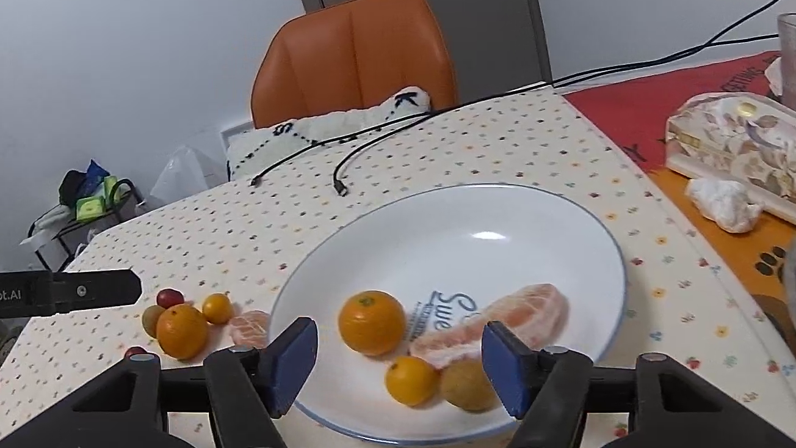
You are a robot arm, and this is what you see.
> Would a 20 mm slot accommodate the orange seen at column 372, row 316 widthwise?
No
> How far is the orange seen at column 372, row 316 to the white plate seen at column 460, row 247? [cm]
9.5 cm
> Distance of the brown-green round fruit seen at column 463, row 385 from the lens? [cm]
20.5 cm
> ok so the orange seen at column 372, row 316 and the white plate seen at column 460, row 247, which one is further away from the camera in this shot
The white plate
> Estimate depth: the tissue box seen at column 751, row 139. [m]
0.252 m
